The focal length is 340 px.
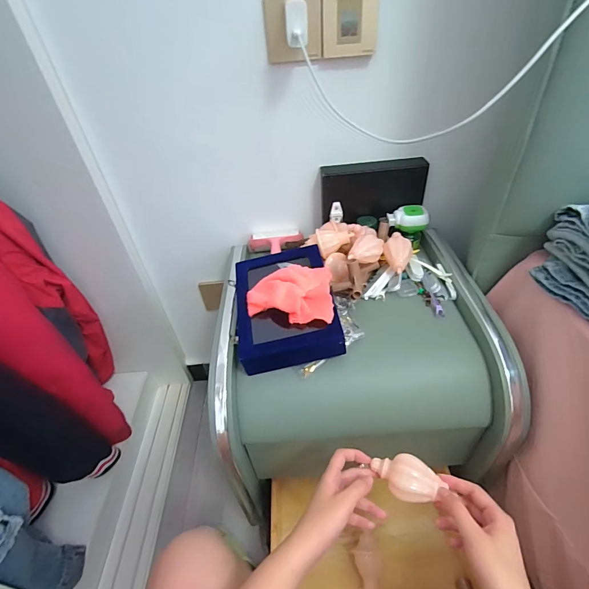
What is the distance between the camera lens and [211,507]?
0.828 meters

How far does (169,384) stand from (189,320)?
245mm

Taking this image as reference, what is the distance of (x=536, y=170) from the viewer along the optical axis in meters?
0.482

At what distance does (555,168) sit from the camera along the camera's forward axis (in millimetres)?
486

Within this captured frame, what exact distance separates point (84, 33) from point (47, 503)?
3.059 ft

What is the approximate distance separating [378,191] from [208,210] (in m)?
0.449

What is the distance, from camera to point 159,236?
2.666 ft

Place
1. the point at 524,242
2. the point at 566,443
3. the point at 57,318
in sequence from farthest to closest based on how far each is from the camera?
the point at 57,318 > the point at 524,242 > the point at 566,443

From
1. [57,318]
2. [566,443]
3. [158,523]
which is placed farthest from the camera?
[158,523]

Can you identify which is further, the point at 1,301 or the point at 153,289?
the point at 153,289

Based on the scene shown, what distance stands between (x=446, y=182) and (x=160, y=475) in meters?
0.962

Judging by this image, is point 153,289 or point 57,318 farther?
point 153,289

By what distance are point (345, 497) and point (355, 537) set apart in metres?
0.312

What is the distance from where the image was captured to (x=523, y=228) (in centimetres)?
52.4

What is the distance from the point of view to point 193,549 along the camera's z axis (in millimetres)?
371

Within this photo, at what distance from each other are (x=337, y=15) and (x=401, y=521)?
2.824 feet

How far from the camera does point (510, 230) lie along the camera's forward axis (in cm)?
52.3

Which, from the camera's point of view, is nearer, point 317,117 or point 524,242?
point 524,242

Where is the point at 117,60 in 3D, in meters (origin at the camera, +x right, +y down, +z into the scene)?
(-0.333, -0.439, 0.643)

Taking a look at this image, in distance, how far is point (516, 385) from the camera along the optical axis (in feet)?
1.568

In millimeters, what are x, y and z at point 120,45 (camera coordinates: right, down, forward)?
(-326, -464, 639)

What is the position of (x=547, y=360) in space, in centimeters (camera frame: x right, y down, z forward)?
(35.7, 9.3, 48.2)

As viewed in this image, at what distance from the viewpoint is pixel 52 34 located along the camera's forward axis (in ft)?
1.778
